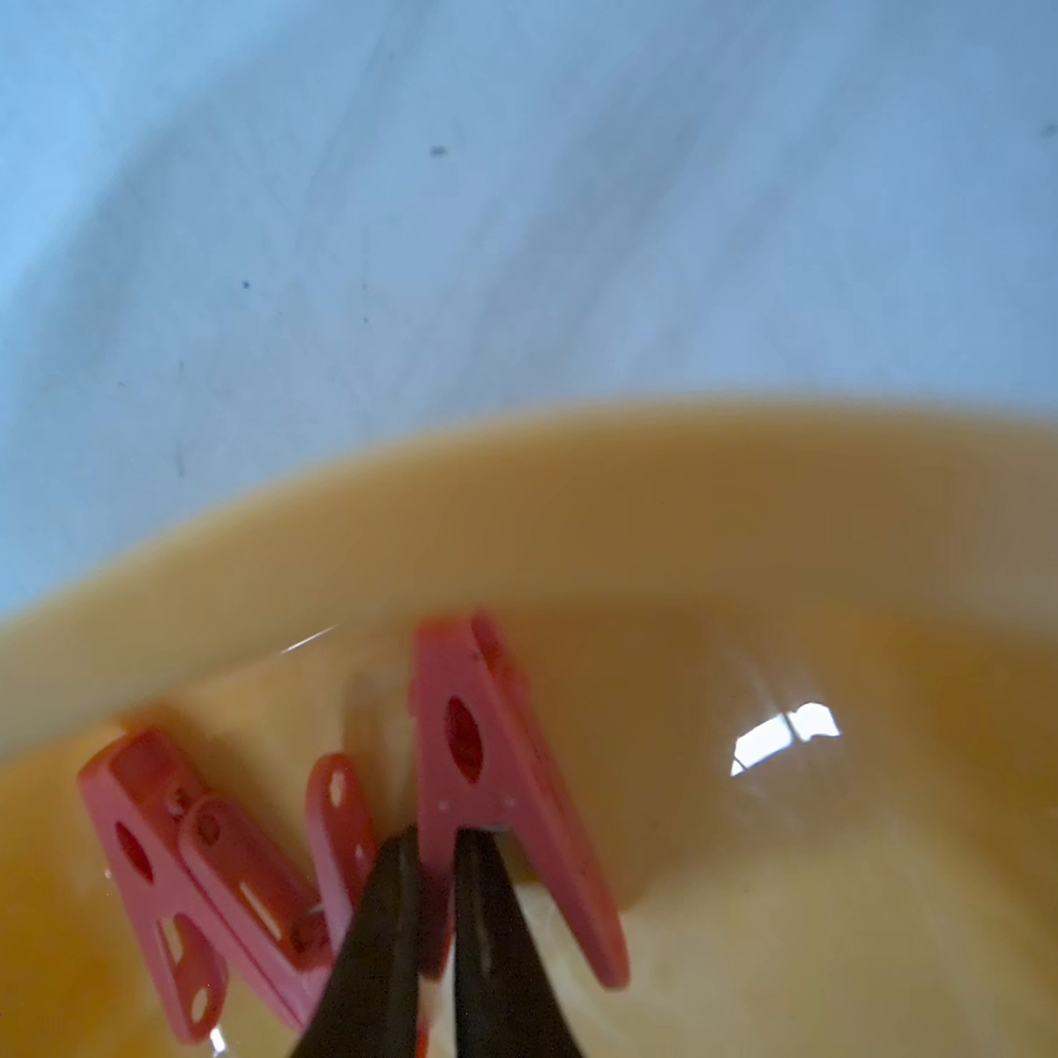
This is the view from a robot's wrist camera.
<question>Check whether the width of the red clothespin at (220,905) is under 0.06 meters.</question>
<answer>Yes</answer>
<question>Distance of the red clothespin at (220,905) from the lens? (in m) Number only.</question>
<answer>0.100</answer>
